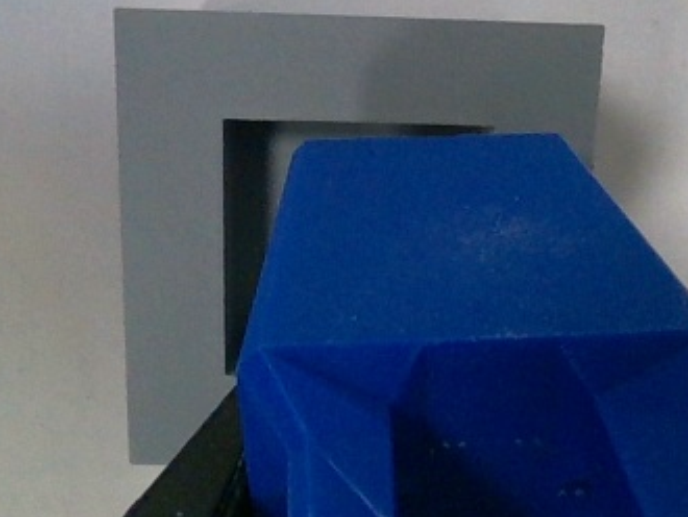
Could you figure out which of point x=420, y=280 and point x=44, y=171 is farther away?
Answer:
point x=44, y=171
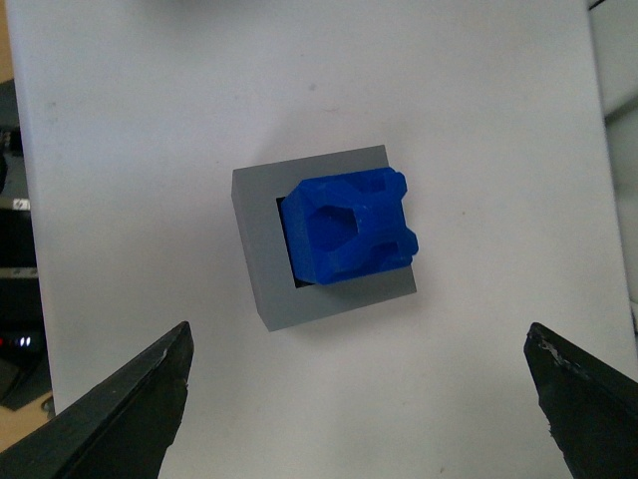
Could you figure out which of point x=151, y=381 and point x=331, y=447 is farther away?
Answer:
point x=331, y=447
